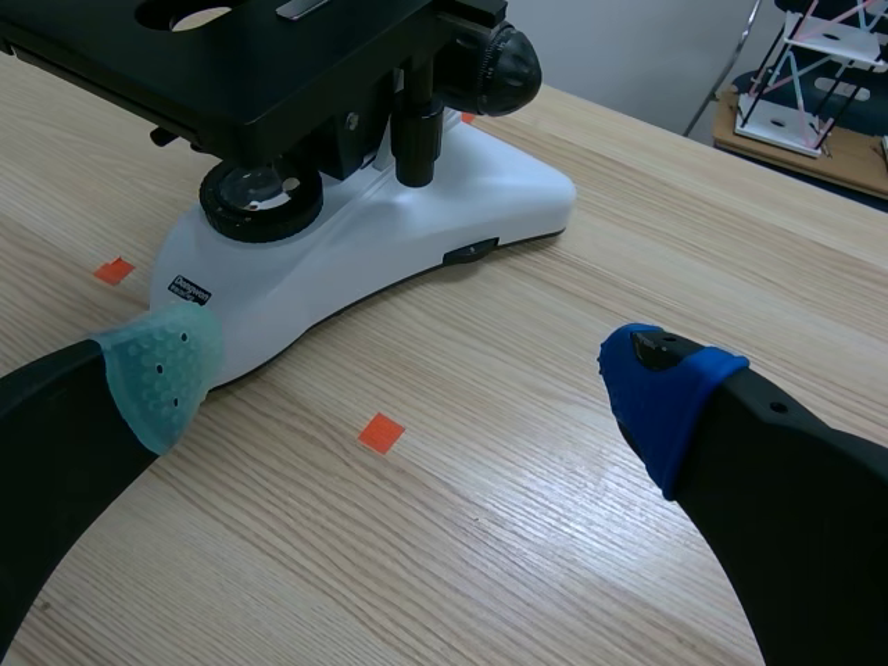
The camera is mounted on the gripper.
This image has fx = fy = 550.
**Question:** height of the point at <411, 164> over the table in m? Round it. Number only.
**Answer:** 0.09

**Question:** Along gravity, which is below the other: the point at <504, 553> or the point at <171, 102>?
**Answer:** point at <504, 553>

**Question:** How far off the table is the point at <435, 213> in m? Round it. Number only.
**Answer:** 0.05

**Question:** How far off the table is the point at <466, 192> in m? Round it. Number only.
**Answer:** 0.05

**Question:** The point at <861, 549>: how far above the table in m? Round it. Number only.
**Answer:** 0.23

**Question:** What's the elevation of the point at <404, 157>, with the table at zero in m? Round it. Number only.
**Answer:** 0.09

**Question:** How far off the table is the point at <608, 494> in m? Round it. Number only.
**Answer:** 0.00

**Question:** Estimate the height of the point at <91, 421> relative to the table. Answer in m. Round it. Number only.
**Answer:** 0.20

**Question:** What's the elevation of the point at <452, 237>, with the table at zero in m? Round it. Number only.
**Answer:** 0.04

